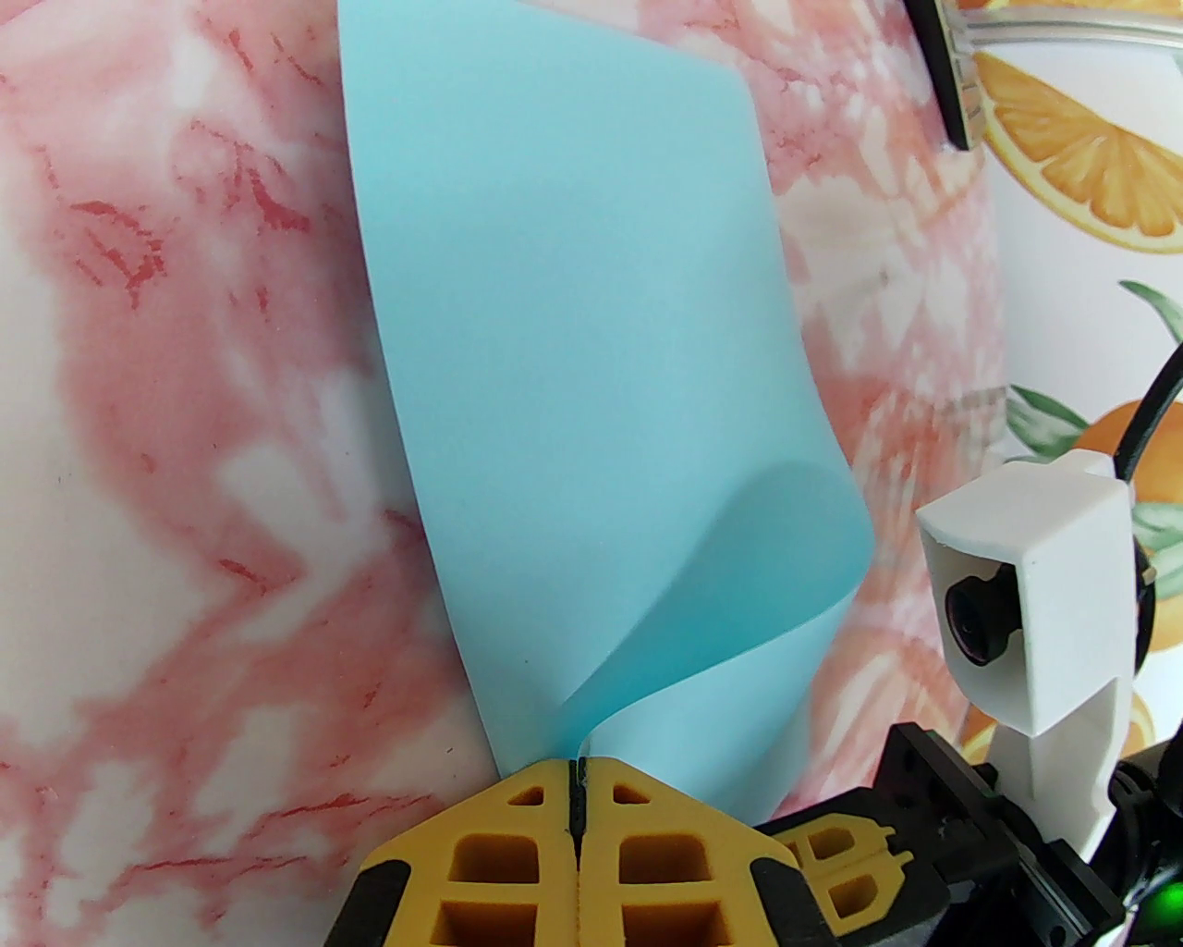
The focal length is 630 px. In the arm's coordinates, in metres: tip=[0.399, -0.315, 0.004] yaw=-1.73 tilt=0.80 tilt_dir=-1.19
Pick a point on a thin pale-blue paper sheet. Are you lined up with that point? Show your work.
Thin pale-blue paper sheet: pixel (642, 510)
Spot straight below the gripper: (540, 765)
Gap right in the picture ≈ 0.018 m
Gap up in the picture ≈ 0.040 m
Picture right, in the arm's axes = (cos(yaw), sin(yaw)) = (cos(-1.73), sin(-1.73)) = (-0.159, -0.987)
Picture up, in the arm's axes = (-sin(yaw), cos(yaw)) = (0.987, -0.159)
Move = gap right × picture right + gap up × picture up = 0.018 × (-0.159, -0.987) + 0.040 × (0.987, -0.159) = (0.037, -0.024) m
Target = tip + move = (0.399, -0.315) + (0.037, -0.024) = (0.436, -0.339) m
Distance to move = √(0.037² + (-0.024)²) = 0.044 m
Lined up (within 0.02 m)? 0.044 ≥ 0.02, so no
